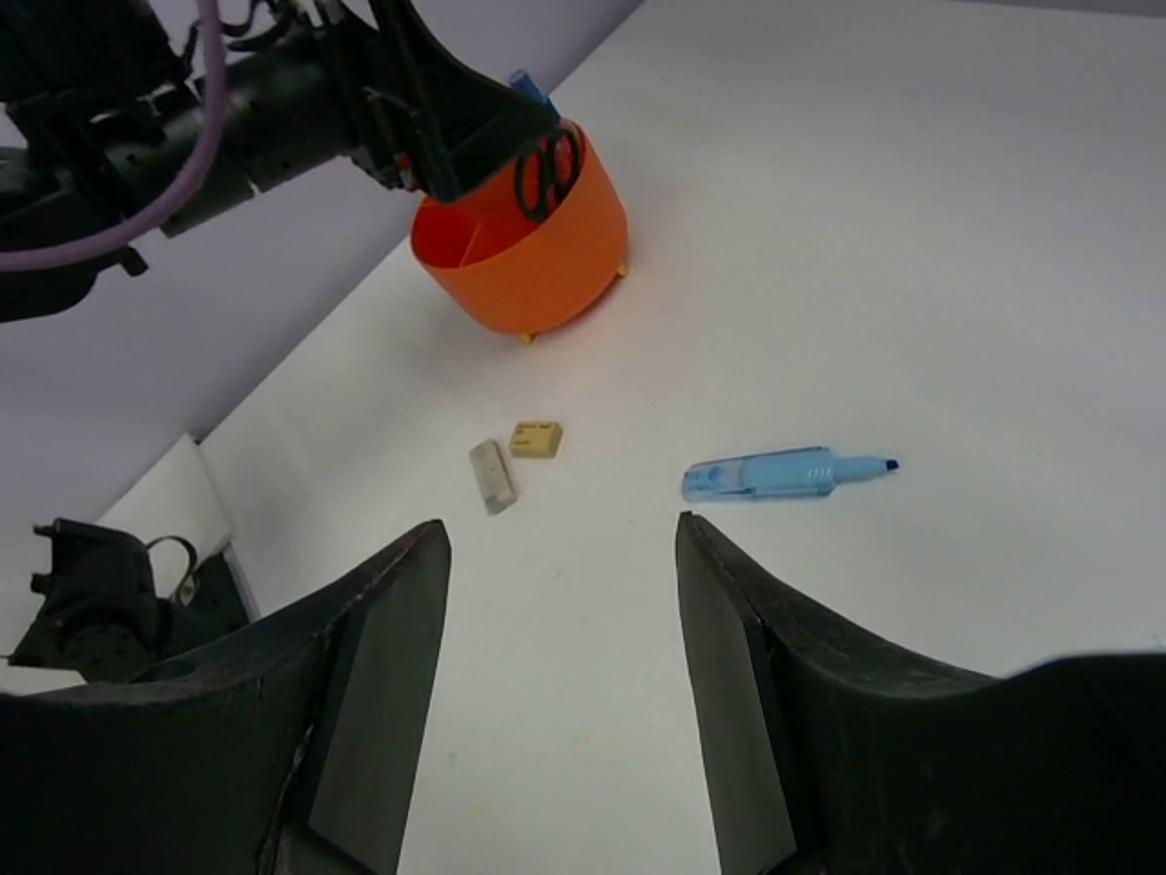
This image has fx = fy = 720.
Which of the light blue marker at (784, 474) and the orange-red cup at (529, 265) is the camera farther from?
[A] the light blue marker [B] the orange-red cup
B
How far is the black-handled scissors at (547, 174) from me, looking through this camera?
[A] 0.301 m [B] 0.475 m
B
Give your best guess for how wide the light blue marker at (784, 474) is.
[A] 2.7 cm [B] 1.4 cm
A
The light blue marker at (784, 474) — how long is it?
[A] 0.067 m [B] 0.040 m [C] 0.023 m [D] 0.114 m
D
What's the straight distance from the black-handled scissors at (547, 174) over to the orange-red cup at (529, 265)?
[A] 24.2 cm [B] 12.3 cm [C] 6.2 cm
C
